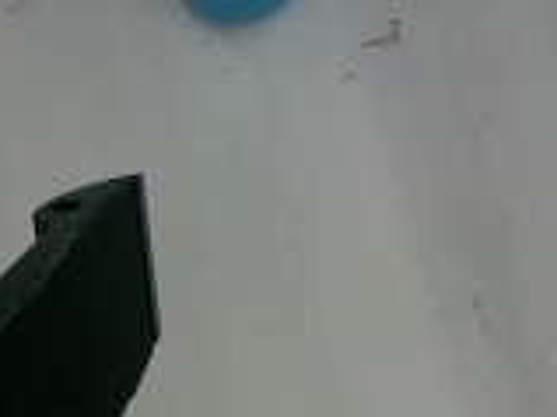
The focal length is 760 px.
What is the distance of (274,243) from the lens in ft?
0.828

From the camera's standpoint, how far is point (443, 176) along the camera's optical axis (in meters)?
0.243

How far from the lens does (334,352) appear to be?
0.244 meters

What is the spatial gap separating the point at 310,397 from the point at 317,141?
3.24 inches

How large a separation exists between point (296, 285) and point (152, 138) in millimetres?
71

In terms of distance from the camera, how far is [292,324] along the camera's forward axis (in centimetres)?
24.8

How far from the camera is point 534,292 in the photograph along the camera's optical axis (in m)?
0.233

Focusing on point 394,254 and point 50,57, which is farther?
point 50,57

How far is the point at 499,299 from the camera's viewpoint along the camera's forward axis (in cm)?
23.5

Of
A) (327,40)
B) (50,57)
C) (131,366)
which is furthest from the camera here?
(50,57)

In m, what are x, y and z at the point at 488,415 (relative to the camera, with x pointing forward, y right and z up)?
(0.232, 0.065, -0.064)

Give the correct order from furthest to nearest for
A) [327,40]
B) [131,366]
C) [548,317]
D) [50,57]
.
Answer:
[50,57]
[327,40]
[548,317]
[131,366]

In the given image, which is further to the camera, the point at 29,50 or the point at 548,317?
the point at 29,50

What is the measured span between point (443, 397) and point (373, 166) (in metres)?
0.076

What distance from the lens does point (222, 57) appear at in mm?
264

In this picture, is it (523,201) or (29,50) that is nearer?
(523,201)

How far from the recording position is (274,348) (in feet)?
0.815

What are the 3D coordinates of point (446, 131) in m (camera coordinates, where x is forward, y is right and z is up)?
(0.245, 0.056, 0.025)

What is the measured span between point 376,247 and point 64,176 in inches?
4.31

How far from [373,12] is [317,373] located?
121 mm

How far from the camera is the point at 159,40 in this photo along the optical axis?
0.270m

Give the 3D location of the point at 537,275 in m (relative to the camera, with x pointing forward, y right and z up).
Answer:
(0.233, 0.082, -0.021)
